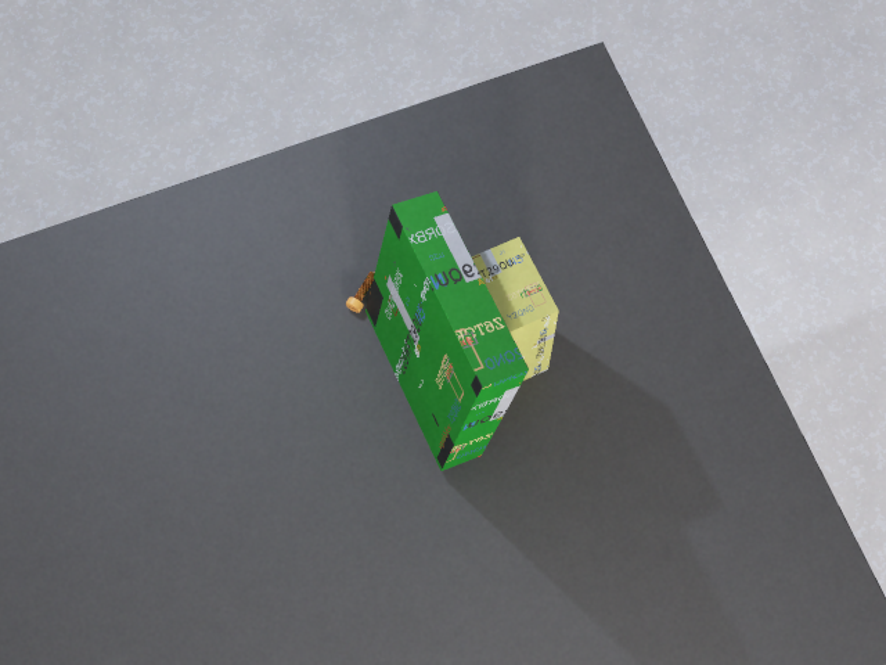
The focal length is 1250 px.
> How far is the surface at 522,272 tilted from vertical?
90°.
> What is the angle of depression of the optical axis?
69°.
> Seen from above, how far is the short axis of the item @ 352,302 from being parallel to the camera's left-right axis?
31°.
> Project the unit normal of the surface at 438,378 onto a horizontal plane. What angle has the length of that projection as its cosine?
12°.
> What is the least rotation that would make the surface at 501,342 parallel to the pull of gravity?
78°.
